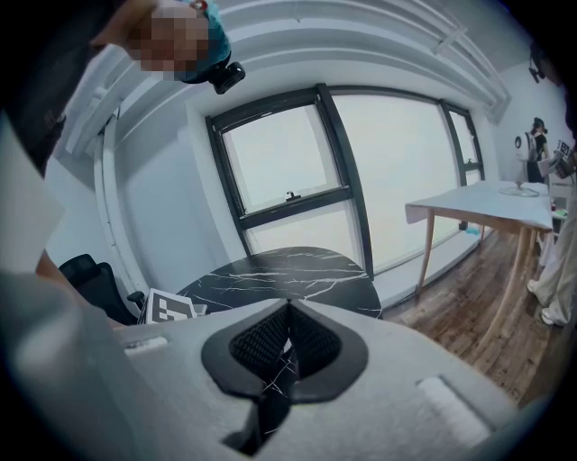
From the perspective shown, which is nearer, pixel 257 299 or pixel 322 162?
pixel 257 299

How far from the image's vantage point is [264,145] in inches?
36.03

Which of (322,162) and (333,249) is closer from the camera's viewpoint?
(322,162)

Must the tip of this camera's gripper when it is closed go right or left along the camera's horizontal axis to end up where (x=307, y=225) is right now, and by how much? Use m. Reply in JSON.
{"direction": "right", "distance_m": 0.150}

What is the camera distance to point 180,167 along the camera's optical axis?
2.013ft

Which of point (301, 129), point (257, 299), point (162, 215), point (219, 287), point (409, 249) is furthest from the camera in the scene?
point (409, 249)

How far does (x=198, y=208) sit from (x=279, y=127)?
2.671 ft

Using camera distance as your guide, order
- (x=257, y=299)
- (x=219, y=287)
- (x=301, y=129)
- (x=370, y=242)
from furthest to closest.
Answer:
(x=370, y=242), (x=301, y=129), (x=219, y=287), (x=257, y=299)

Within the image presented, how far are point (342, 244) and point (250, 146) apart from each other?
1075mm

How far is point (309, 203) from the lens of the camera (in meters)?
0.967

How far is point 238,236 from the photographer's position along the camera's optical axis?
0.946 meters

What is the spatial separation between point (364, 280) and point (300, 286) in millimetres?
172

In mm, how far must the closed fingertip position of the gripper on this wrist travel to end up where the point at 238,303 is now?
329

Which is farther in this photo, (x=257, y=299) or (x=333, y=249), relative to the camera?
(x=333, y=249)

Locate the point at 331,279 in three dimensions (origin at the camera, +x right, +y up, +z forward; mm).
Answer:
(116, -131, 359)

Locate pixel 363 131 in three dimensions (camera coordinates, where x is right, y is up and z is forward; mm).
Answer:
(600, 824, 871)

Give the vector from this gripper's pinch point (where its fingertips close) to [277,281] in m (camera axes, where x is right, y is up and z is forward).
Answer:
(-0.033, -0.107, 0.324)

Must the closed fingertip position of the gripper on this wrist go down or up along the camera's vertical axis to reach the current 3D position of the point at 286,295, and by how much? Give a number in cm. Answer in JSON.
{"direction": "down", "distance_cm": 11.8}

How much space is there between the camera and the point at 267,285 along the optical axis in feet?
1.372

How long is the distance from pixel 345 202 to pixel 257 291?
3.014 feet

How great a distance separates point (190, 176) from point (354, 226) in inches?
46.51

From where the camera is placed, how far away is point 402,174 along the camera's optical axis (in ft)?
3.116

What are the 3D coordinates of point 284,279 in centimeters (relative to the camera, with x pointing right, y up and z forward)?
(-1.6, -15.4, 43.1)

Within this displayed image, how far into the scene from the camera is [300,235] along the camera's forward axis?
1.069 m

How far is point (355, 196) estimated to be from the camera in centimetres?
91.9

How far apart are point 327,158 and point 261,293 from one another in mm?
1012

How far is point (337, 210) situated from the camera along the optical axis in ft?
3.367
